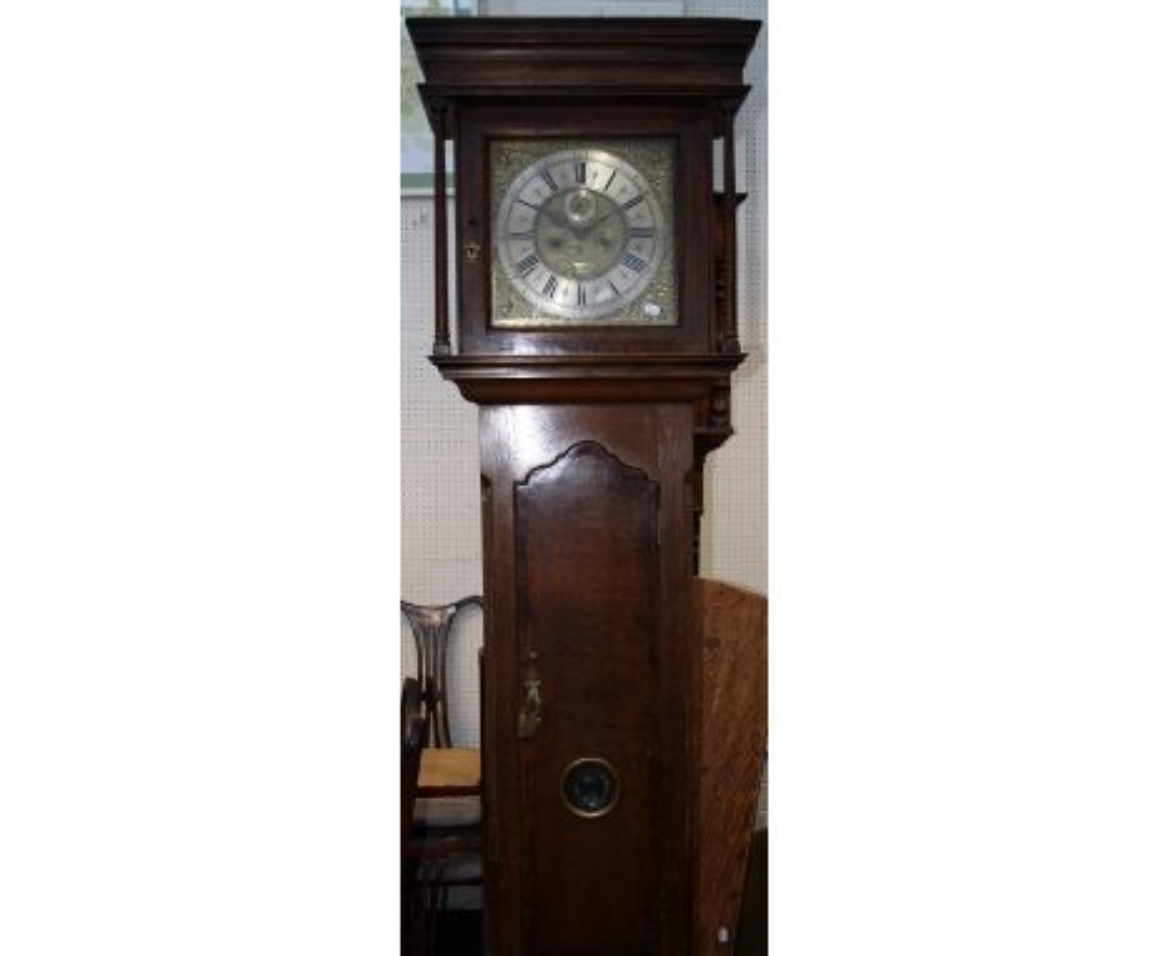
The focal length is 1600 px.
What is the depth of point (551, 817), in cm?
379.5
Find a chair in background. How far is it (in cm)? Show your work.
Position in the image: (436, 659)
Opposite edges: (434, 747), (436, 606)
Size in pixels = sqrt((436 - 434)^2 + (747 - 606)^2) = 141 px
Real size ≈ 43.0 cm
Distance from the camera = focal length * real size / size in pixels = 1600 * 43.0 / 141 = 487.9 cm
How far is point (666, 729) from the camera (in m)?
3.76
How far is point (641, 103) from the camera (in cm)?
365.6
